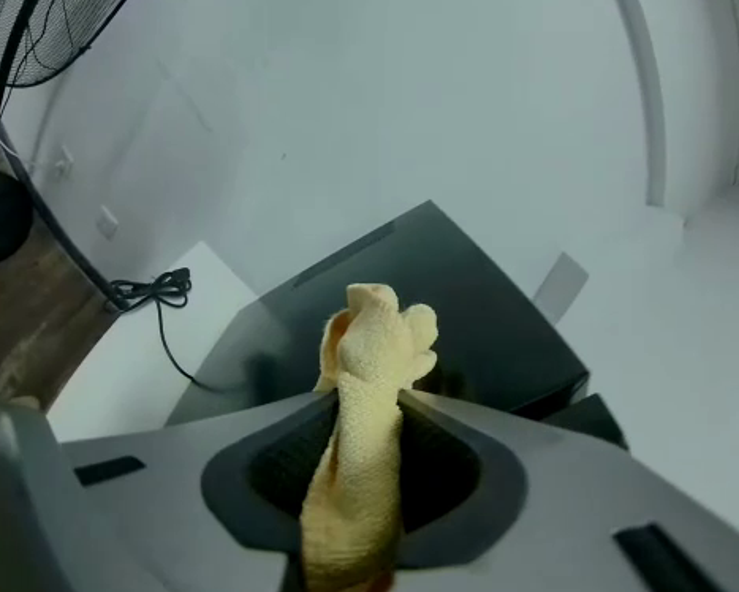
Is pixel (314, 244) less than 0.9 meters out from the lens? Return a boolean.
True
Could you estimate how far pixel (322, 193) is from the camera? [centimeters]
Approximately 56.7 centimeters
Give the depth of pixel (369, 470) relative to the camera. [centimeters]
Approximately 9.2 centimeters
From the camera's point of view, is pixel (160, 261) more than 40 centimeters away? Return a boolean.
True
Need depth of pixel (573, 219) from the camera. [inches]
Approximately 25.2 inches
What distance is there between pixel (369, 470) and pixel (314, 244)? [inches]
Approximately 24.2 inches
